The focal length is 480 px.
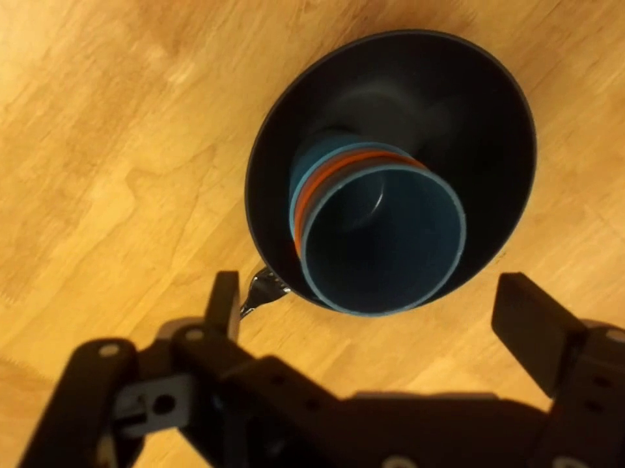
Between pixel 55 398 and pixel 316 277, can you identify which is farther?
pixel 316 277

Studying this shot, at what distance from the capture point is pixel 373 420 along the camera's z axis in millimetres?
80

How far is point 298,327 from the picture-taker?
0.388m

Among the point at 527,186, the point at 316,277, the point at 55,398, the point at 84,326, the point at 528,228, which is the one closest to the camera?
the point at 55,398

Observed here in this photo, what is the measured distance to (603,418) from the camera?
8.5 centimetres

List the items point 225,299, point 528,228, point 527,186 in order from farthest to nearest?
point 528,228 → point 527,186 → point 225,299

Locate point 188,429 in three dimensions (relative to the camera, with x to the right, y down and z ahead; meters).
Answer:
(-0.030, 0.047, 0.113)

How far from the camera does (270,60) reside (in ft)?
0.983

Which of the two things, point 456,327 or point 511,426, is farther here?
point 456,327

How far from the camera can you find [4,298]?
33.3 cm

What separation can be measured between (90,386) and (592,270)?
0.422 meters

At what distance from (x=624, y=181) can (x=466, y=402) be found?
0.358 meters

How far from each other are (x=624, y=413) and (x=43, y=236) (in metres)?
0.336

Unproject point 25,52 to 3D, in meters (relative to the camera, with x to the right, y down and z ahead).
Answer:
(-0.170, -0.108, 0.272)

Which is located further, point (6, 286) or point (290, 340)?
point (290, 340)

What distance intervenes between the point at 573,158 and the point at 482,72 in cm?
14.3

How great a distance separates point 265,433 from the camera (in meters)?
0.090

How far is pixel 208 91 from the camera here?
11.82 inches

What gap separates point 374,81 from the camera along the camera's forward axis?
0.308m

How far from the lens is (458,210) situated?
218 mm

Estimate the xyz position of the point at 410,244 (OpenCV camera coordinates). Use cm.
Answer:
(5.4, 0.6, 26.9)

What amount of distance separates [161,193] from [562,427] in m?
0.287
